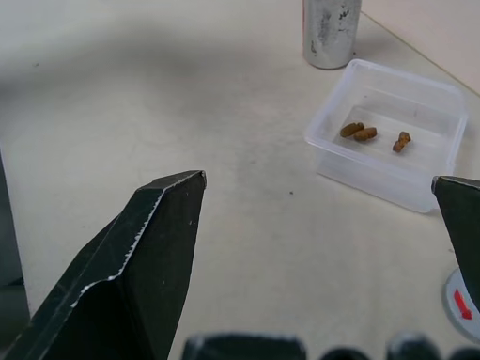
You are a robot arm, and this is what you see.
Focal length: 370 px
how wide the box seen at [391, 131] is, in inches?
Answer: 4.5
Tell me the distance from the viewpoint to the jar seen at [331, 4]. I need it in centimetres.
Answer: 32.7
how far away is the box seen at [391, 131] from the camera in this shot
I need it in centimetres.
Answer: 32.0
